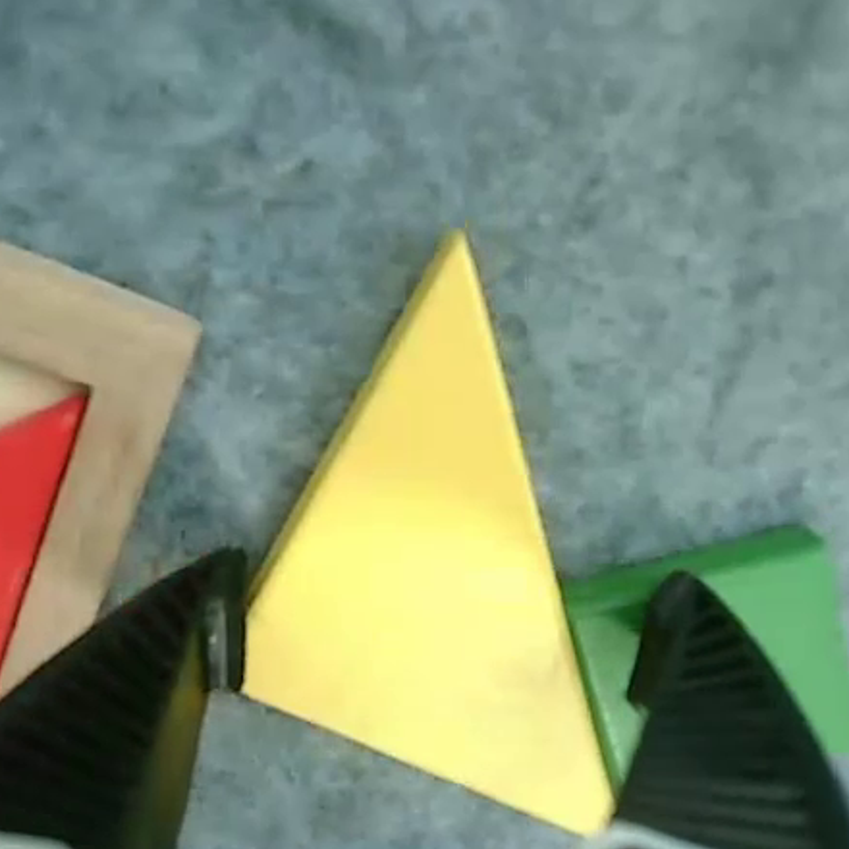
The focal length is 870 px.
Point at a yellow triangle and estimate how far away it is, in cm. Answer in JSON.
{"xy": [410, 626], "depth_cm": 11.7}
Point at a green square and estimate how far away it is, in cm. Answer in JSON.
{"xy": [774, 575], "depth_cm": 11.5}
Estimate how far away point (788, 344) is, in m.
0.110
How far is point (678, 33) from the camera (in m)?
0.097
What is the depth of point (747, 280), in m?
0.107
